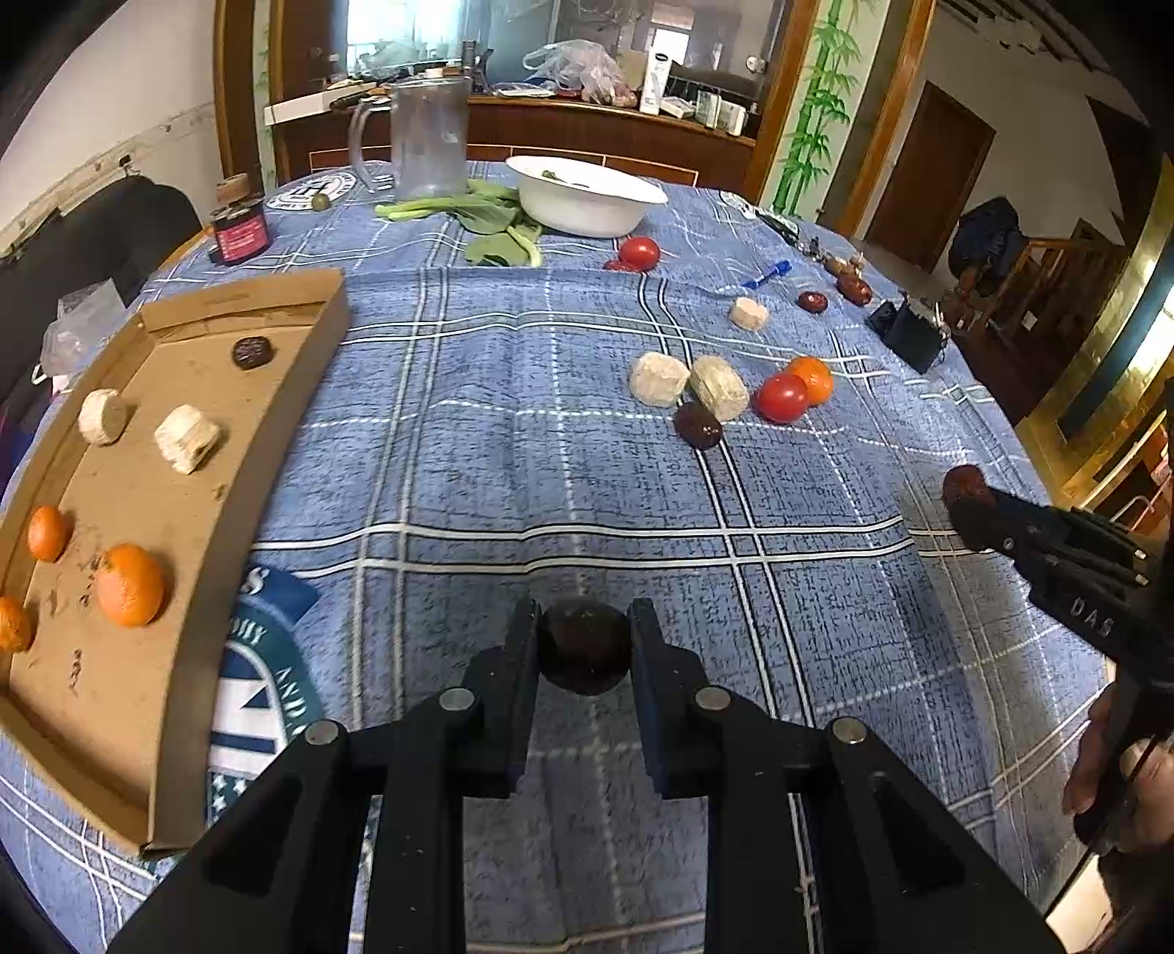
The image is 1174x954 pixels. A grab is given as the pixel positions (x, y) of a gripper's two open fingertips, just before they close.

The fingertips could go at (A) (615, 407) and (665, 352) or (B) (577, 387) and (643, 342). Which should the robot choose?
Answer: A

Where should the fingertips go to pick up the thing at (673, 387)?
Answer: [[632, 419], [677, 356]]

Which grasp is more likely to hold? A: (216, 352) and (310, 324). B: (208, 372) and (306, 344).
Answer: B

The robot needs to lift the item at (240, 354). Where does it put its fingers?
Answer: [[222, 368], [286, 354]]

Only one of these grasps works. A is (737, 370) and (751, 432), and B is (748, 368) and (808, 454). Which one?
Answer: B

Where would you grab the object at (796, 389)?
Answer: [[740, 384], [813, 432]]

